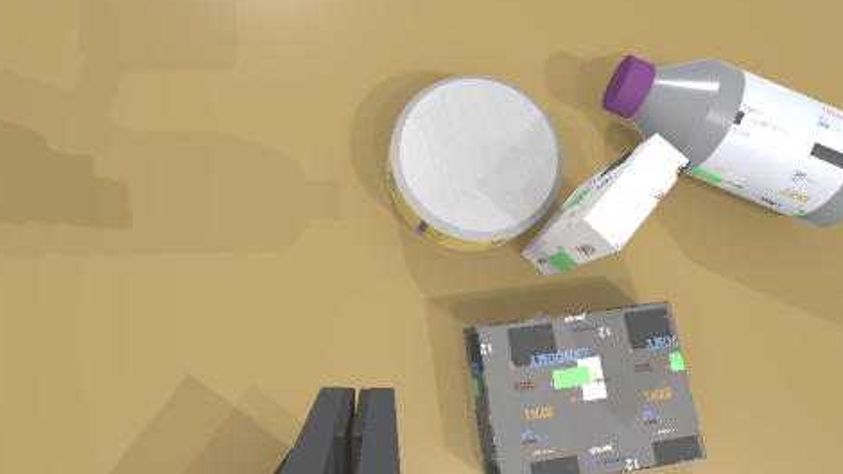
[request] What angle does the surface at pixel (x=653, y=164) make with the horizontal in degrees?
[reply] 0
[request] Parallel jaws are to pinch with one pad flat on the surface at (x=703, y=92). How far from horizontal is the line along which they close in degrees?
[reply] 56
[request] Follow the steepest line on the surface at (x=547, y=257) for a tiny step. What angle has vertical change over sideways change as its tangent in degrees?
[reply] 90
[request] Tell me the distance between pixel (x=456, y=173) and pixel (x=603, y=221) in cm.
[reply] 8
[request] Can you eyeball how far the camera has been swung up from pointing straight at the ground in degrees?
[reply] 13
